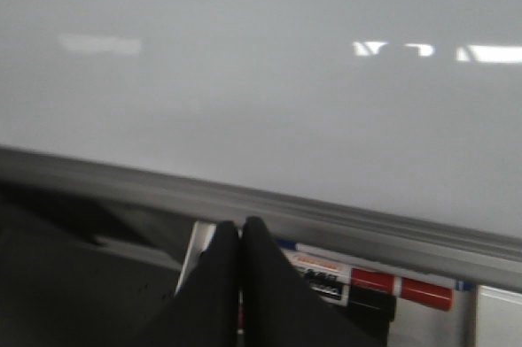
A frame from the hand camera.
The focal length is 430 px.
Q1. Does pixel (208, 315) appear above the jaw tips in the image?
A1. No.

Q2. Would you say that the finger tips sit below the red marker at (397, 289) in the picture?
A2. No.

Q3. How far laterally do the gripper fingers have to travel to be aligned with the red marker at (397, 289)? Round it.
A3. Right: 11 centimeters.

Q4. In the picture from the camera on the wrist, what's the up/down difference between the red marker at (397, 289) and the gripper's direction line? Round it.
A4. Down: 13 centimeters.

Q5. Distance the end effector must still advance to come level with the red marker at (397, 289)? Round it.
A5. 14 centimeters.

